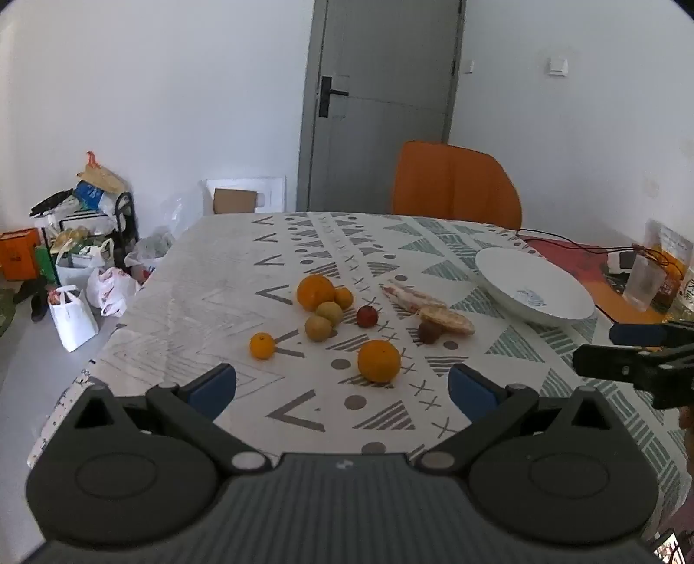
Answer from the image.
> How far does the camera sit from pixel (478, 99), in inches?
54.7 inches from the camera.
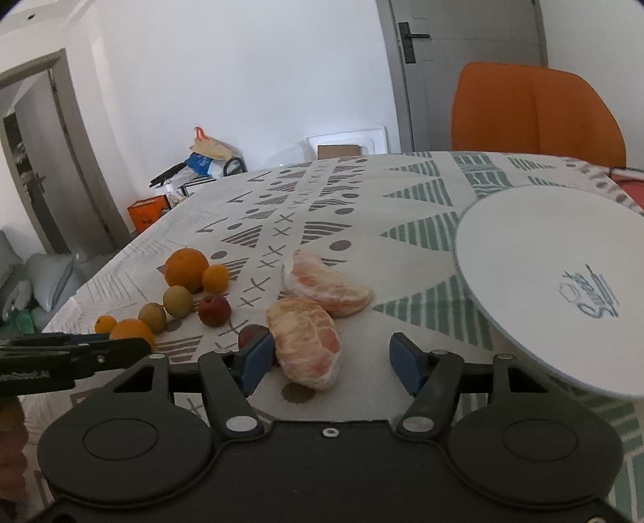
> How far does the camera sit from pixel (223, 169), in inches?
66.2 inches from the camera.
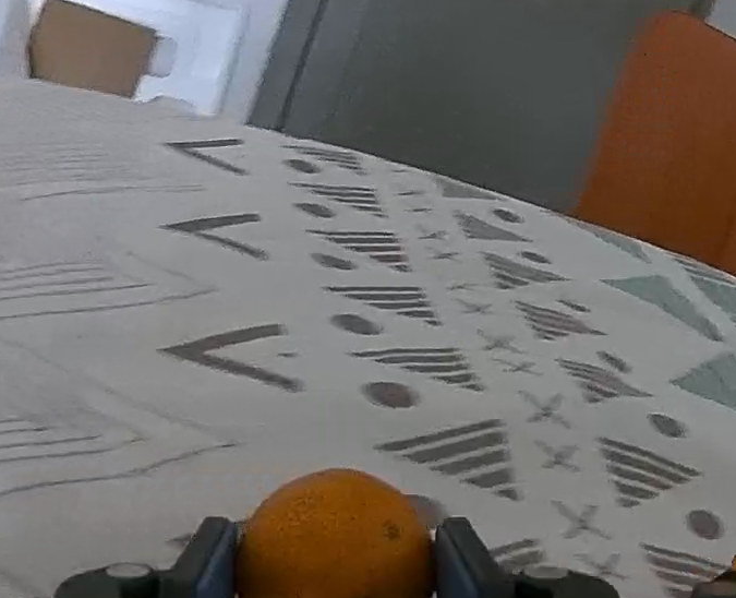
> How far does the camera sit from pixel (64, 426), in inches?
8.3 inches from the camera.
